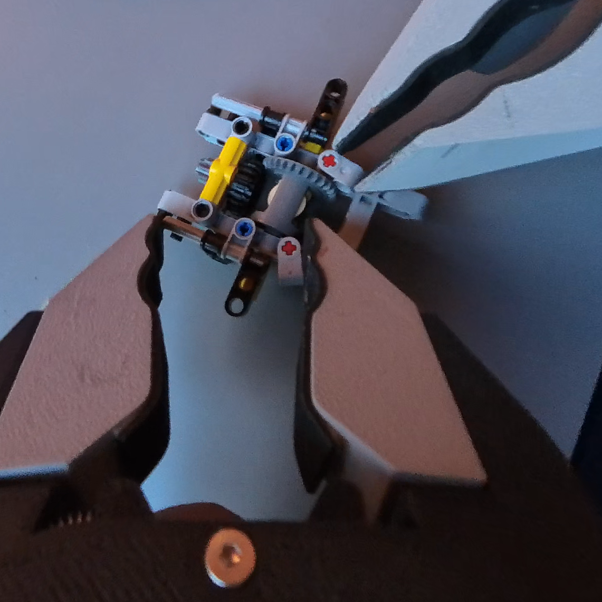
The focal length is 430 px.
(1) checking depth order, the surface at [392, 26] or the surface at [352, 282] nearer the camera?
[1] the surface at [352, 282]
[2] the surface at [392, 26]
Solution: [1] the surface at [352, 282]
(2) distance camera the surface at [231, 436]
[1] 2.9 inches
[2] 4.2 inches
[3] 6.2 inches
Solution: [3] 6.2 inches
(3) depth of the surface at [457, 59]
[1] 1.1 inches
[2] 4.6 inches
[3] 2.2 inches
[4] 0.5 inches
Solution: [2] 4.6 inches
